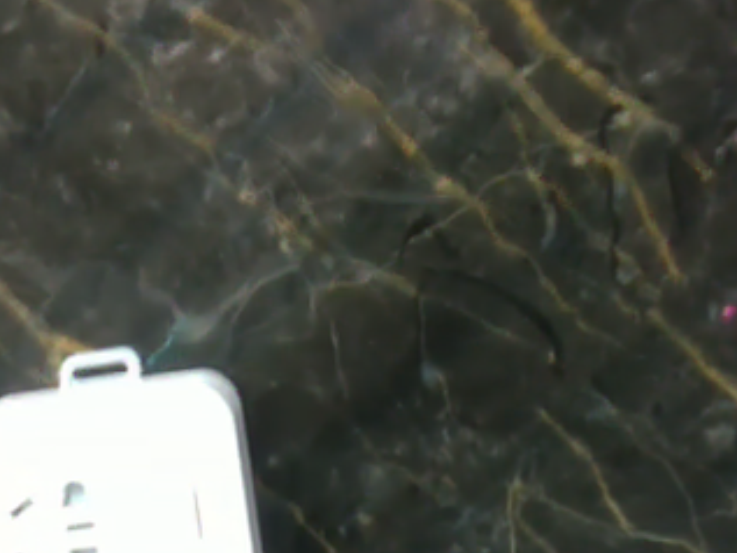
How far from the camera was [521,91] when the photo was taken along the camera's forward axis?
0.28m

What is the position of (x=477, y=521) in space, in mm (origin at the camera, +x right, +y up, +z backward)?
(30, -68, -291)

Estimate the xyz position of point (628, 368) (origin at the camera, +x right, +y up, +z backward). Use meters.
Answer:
(0.071, -0.025, -0.290)

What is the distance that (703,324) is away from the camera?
291 millimetres

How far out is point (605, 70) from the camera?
286 millimetres

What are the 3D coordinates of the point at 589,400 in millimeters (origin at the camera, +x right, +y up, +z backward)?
(60, -34, -290)

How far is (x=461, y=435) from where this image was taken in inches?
11.40

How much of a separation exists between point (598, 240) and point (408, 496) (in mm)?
87

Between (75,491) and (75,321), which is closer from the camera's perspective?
(75,491)

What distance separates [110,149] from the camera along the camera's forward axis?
0.28 meters

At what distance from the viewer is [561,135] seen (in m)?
0.29

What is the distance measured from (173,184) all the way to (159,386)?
0.184ft

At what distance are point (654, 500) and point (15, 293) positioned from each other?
0.18 meters

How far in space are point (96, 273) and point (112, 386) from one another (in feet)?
0.11

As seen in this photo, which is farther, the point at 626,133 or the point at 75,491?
the point at 626,133

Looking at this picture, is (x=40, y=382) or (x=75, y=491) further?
(x=40, y=382)

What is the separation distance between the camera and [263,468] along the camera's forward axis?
11.33 inches

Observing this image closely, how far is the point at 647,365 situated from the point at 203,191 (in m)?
0.13

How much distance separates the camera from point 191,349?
0.28m

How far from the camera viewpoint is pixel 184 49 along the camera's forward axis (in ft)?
0.92
